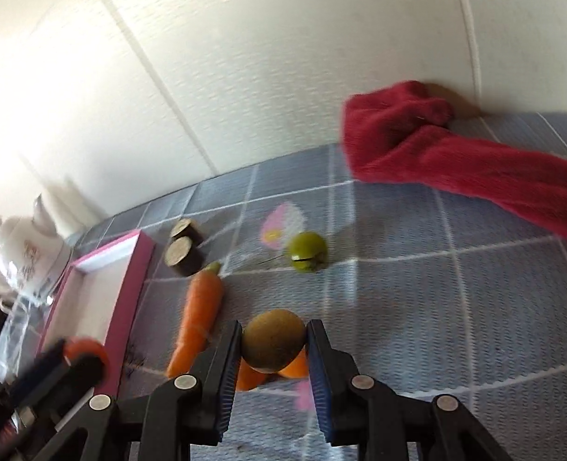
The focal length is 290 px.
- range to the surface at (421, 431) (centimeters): 5.9
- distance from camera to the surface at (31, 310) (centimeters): 39.4
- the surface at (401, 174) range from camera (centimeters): 23.8
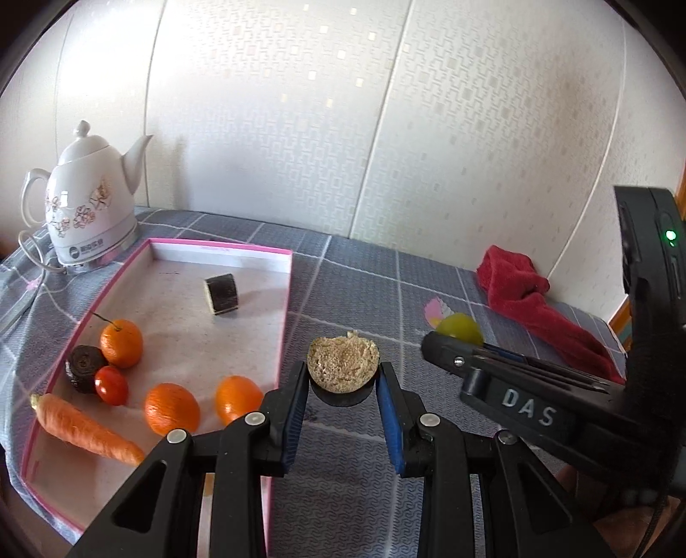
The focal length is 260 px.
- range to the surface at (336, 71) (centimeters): 24.5
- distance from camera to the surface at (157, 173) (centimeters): 34.1
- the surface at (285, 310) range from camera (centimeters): 21.2
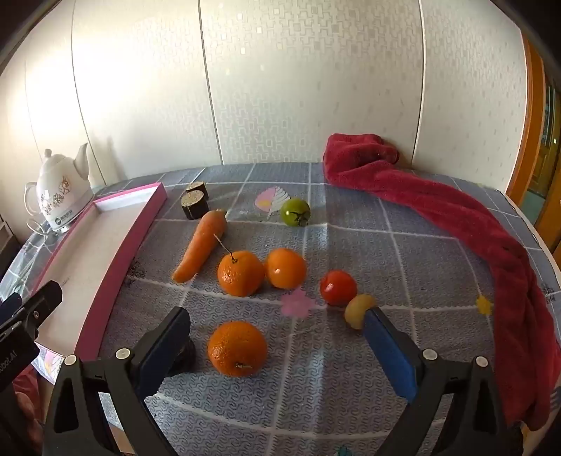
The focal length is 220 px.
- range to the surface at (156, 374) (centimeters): 6.3
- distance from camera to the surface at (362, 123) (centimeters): 32.3
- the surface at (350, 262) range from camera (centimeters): 20.4
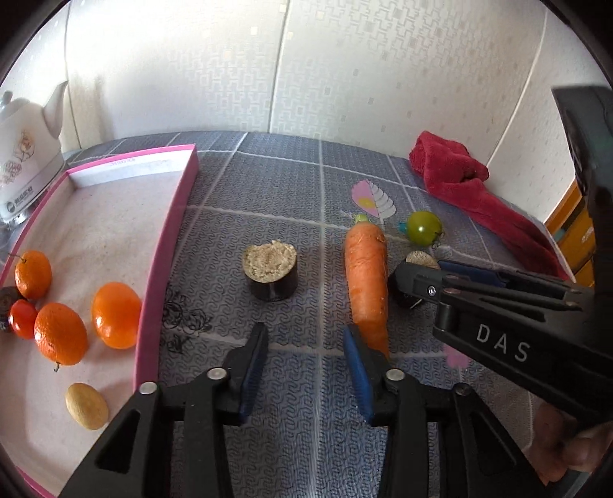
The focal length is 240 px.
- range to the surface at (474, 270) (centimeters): 12.4
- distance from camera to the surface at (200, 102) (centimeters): 25.1
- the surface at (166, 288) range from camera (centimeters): 13.1
